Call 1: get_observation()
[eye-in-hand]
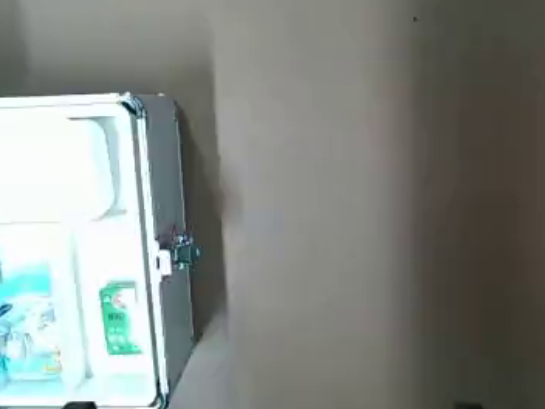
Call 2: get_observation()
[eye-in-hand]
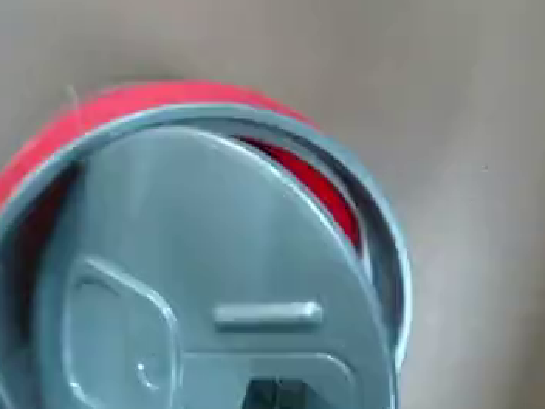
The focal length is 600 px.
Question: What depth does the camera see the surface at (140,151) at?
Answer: Approximately 7.1 in.

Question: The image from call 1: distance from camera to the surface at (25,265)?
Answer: Approximately 19.8 in.

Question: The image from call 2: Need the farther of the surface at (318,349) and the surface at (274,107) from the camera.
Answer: The surface at (274,107).

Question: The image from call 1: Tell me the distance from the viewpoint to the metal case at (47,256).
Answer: Approximately 19.6 in.

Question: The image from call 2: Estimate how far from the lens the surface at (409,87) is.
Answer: Approximately 17.7 in.

